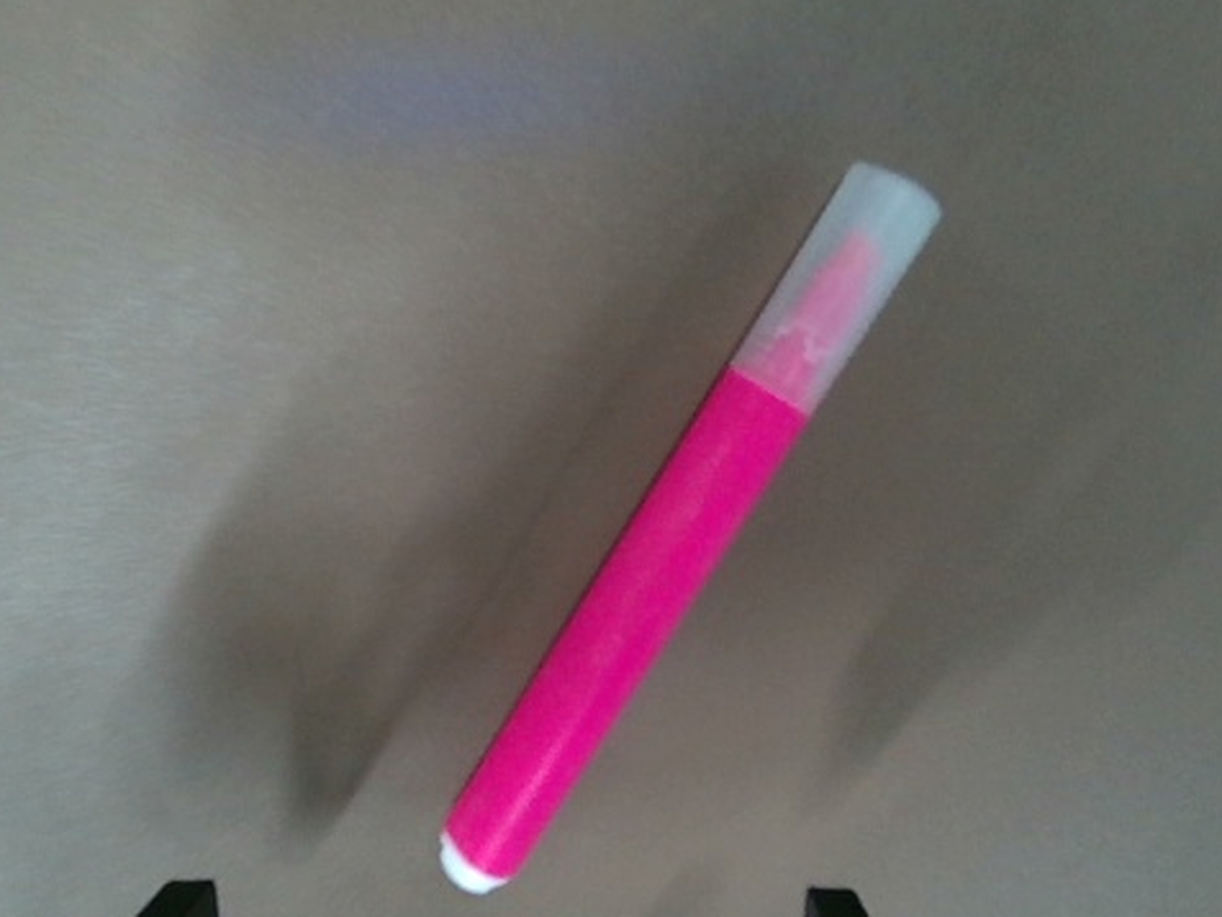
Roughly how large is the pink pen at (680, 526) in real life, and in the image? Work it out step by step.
Real size ≈ 13.4 cm
Endpoints: (454, 880), (903, 179)
Size in the image = √((903 - 454)² + (880 - 179)²) = 832 px
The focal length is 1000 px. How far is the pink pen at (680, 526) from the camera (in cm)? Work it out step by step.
Distance from the camera = focal length × real size / size in the image = 1000 × 13.4 / 832 = 16.1 cm
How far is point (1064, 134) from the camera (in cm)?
15.3
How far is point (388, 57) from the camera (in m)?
0.14
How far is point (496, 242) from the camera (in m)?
0.15
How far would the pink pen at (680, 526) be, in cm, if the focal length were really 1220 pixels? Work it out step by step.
Distance from the camera = focal length × real size / size in the image = 1220 × 13.4 / 832 = 19.6 cm
